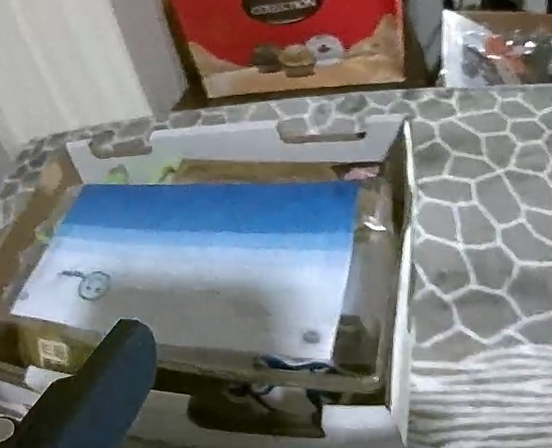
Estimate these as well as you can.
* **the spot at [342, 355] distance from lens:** 0.188m
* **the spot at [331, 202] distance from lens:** 0.241m
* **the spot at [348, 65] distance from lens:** 0.724m
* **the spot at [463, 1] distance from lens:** 0.978m
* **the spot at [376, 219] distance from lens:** 0.230m
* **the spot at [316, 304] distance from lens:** 0.208m
